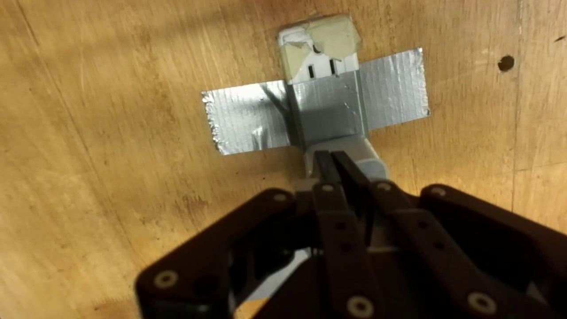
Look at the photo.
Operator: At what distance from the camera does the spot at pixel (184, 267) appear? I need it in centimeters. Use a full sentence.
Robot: The camera is separated from the spot at pixel (184, 267) by 8.4 cm.
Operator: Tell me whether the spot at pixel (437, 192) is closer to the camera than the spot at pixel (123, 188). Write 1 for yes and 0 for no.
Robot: 1
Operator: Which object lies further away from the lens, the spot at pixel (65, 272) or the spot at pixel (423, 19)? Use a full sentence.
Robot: Measured from the camera, the farther of the spot at pixel (65, 272) and the spot at pixel (423, 19) is the spot at pixel (65, 272).
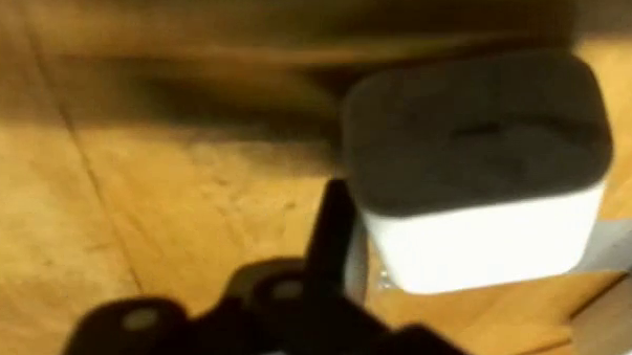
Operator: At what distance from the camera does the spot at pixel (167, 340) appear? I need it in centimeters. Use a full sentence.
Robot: The camera is separated from the spot at pixel (167, 340) by 10.4 cm.
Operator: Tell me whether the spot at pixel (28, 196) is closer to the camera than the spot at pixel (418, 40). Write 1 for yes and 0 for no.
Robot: 0
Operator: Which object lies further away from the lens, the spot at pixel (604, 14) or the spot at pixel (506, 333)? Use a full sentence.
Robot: Measured from the camera, the farther of the spot at pixel (604, 14) and the spot at pixel (506, 333) is the spot at pixel (506, 333).
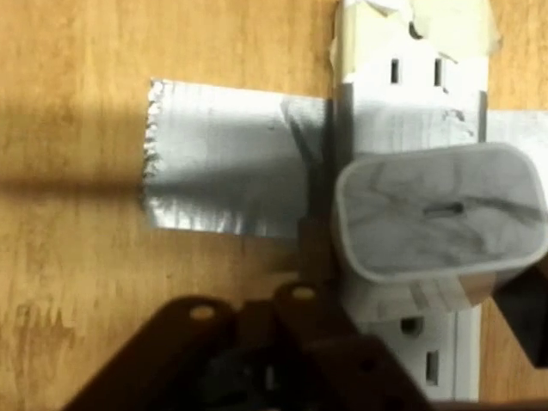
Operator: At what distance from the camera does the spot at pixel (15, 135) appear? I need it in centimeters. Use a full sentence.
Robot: The camera is separated from the spot at pixel (15, 135) by 21.2 cm.
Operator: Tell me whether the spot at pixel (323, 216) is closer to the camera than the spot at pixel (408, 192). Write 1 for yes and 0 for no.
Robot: 0
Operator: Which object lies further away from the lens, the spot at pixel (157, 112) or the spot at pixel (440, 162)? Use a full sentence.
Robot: Measured from the camera, the farther of the spot at pixel (157, 112) and the spot at pixel (440, 162) is the spot at pixel (157, 112).
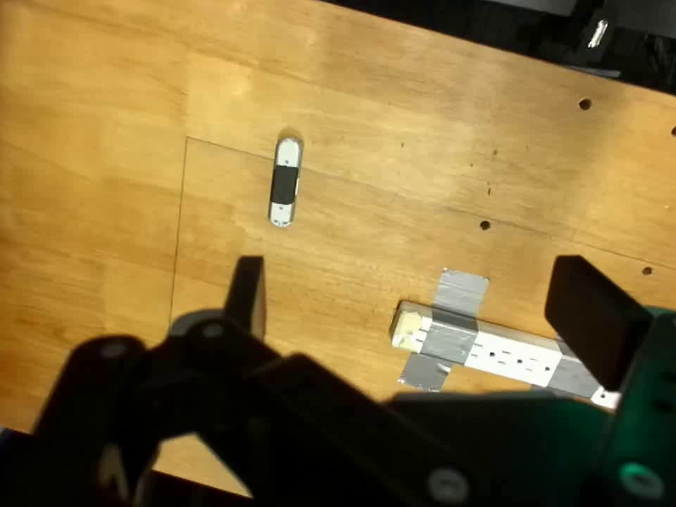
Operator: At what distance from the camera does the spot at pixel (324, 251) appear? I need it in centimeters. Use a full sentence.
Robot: The camera is separated from the spot at pixel (324, 251) by 53.0 cm.
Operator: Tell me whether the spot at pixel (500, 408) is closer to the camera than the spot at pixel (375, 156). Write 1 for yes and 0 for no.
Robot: 1
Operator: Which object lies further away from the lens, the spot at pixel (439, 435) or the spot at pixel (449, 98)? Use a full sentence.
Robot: Measured from the camera, the farther of the spot at pixel (439, 435) and the spot at pixel (449, 98) is the spot at pixel (449, 98).
